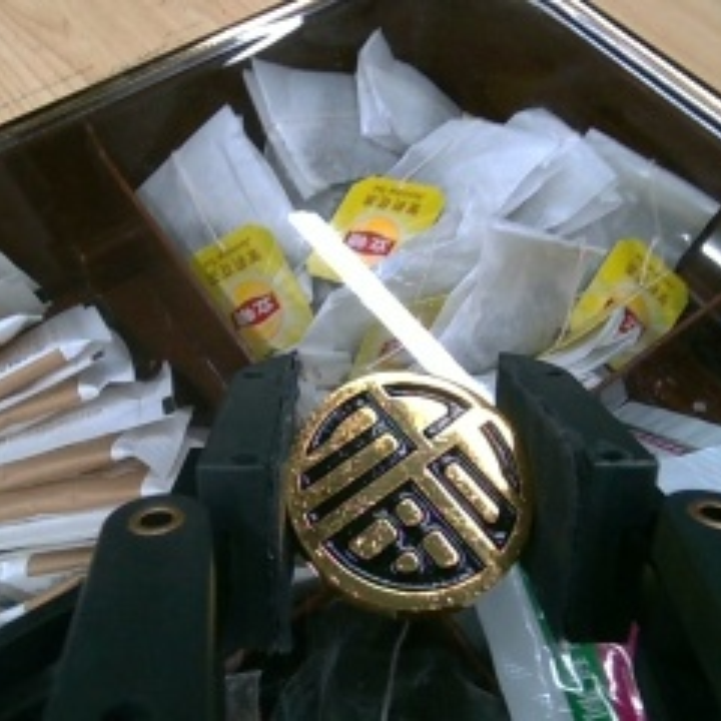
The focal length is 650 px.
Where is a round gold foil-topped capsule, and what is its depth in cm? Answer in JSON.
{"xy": [407, 491], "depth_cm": 7.8}
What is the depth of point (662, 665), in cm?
6.7
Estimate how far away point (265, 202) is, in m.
0.165
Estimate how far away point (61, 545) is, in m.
0.117
